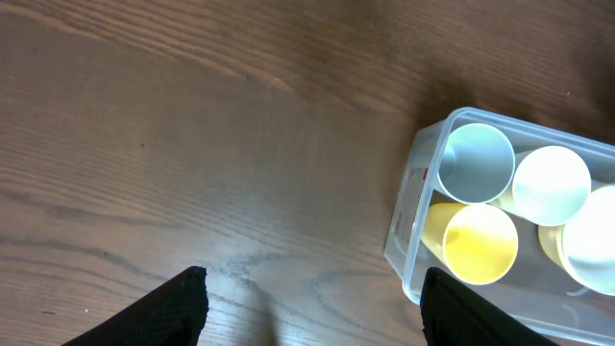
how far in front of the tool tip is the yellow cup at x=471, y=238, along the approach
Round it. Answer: Approximately 19 cm.
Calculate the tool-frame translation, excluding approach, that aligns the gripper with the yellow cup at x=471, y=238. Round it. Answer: Right 17 cm, then down 13 cm.
